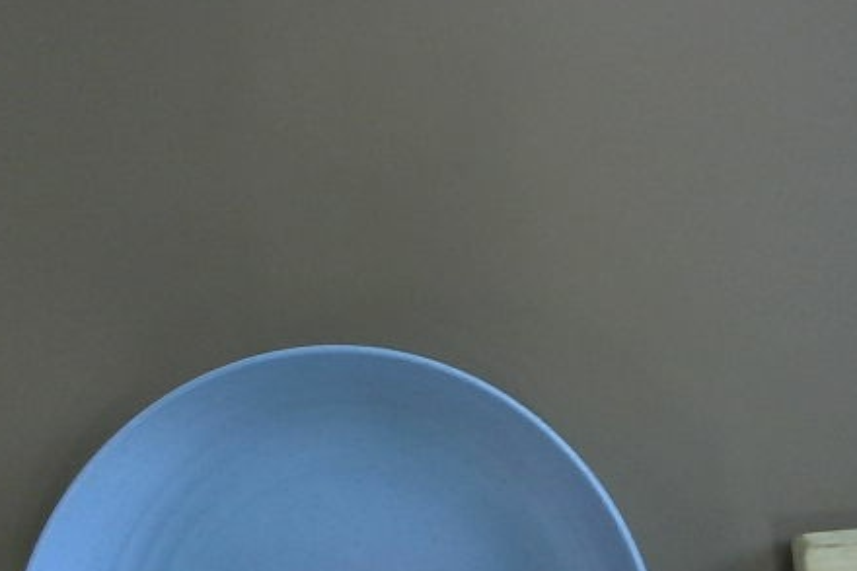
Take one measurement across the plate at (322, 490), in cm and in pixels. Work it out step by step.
Real span ≈ 19.8 cm
Opposite edges: (45, 528), (626, 528)
Span in the image = 626 - 45 = 581 px
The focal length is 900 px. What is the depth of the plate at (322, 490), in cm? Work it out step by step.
Depth = focal length × real span / span in the image = 900 × 19.8 / 581 = 30.7 cm
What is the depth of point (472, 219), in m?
0.343
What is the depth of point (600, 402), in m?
0.332
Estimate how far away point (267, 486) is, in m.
0.330
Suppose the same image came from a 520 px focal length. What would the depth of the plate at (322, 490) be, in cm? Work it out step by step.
Depth = focal length × real span / span in the image = 520 × 19.8 / 581 = 17.7 cm
